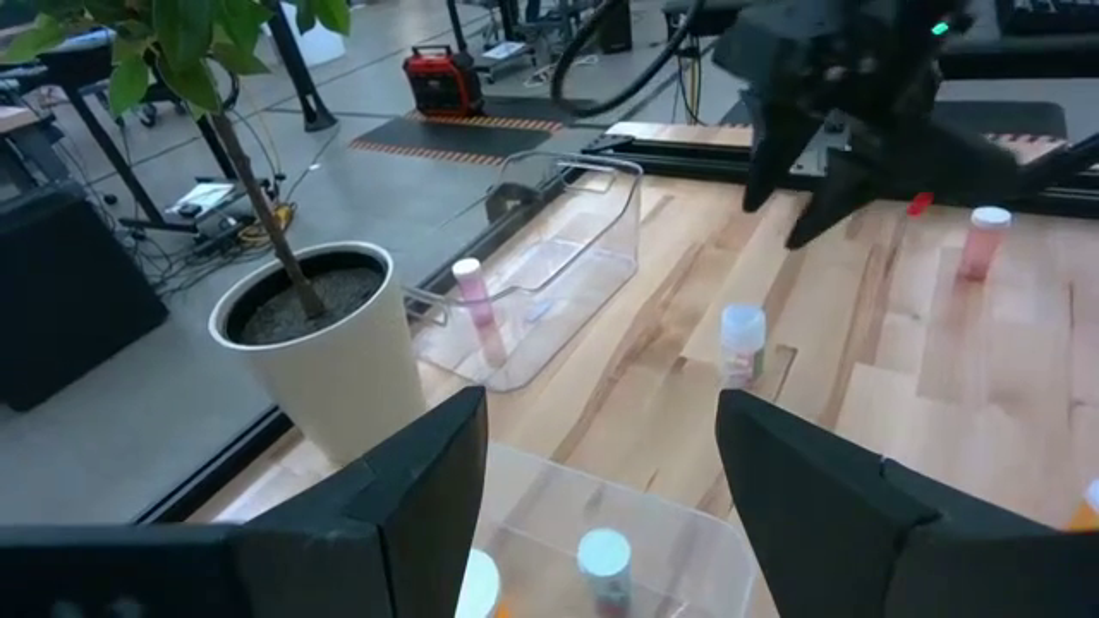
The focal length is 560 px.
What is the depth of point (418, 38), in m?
4.968
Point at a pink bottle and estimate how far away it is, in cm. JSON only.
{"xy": [989, 220], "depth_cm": 46.1}
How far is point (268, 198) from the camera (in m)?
3.178
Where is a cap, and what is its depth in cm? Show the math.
Pixel: (605, 546)
Endpoints: (577, 552), (631, 552)
Size in pixels = 631 - 577 = 54 px
Actual size: about 2.7 cm
Distance from the camera = focal length * actual size / size in pixels = 560 * 2.7 / 54 = 28.0 cm
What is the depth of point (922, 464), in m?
0.361
